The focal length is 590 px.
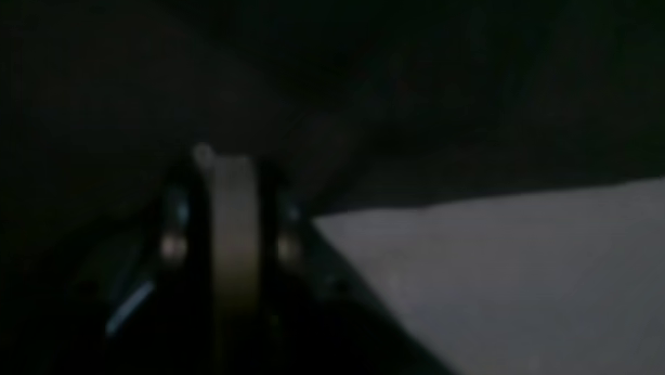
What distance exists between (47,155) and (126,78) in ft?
0.11

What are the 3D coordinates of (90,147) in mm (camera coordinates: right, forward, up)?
(-70, 162, 12)

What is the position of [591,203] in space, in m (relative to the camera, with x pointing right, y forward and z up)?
(0.073, 0.186, -0.005)

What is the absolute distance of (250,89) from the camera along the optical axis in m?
0.17

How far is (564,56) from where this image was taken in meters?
0.20

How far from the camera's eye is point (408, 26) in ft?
0.61

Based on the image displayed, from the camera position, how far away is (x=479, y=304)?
6.57 inches

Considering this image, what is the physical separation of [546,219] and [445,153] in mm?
33

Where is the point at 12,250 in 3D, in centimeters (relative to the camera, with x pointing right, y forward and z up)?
(-9.1, 15.3, -1.8)

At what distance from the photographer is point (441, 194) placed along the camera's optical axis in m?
0.18

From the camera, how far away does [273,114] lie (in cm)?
17.5

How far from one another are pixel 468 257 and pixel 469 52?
6.3 centimetres

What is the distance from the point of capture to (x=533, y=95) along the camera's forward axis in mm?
192

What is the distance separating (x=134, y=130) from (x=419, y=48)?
0.09 metres

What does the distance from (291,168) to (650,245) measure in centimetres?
10.1

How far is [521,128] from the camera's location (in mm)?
190

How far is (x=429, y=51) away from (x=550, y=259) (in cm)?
6.9

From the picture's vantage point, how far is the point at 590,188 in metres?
0.19
